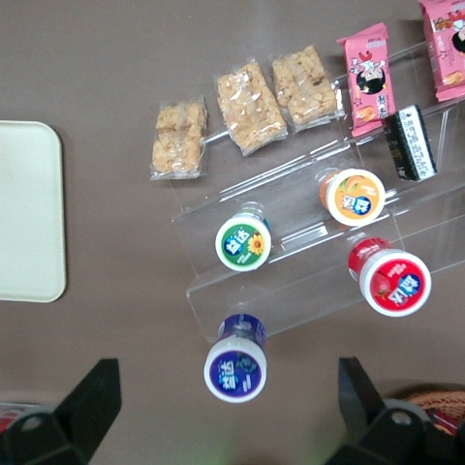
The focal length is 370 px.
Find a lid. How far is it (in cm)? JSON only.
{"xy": [235, 367], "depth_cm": 32.1}
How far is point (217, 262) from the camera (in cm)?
54.8
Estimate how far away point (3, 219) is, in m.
0.555
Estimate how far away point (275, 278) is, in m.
0.546
